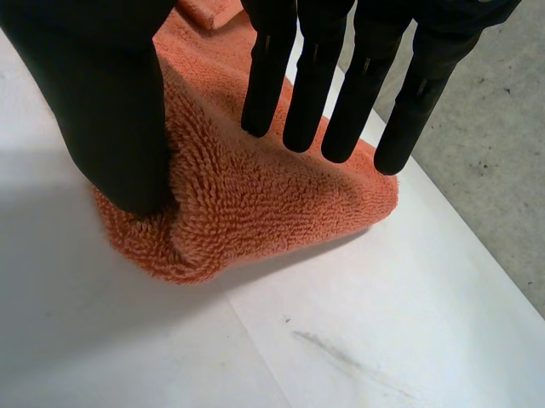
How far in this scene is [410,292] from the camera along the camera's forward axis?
242 mm

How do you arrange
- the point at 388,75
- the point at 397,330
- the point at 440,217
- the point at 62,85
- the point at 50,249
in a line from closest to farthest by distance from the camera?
the point at 62,85
the point at 50,249
the point at 397,330
the point at 440,217
the point at 388,75

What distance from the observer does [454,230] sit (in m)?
0.463

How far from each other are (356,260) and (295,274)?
0.214ft

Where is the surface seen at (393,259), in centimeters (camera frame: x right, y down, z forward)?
(9.5, 4.5, 25.7)

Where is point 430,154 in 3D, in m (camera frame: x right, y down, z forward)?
(0.279, -0.082, 0.579)

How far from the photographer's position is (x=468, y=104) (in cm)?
53.7

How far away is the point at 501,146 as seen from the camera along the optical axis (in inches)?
20.47

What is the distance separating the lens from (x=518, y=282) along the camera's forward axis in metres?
0.530

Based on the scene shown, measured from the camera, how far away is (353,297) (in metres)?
0.191

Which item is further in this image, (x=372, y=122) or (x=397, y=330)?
(x=372, y=122)

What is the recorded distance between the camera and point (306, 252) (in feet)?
0.613

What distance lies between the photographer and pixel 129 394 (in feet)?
0.301

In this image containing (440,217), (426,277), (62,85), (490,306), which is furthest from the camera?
(440,217)

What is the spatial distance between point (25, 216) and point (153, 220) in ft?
0.127

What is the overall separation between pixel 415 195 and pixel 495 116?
0.229m

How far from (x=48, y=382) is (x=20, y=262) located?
1.34 inches

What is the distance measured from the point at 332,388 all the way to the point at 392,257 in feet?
0.455

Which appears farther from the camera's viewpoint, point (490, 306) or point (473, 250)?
point (473, 250)

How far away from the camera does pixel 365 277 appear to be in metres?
0.213

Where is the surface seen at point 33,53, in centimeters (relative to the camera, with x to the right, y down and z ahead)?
(-4.5, -2.8, 6.4)

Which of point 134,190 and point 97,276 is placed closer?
point 134,190

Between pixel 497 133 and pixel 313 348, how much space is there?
53.1 centimetres
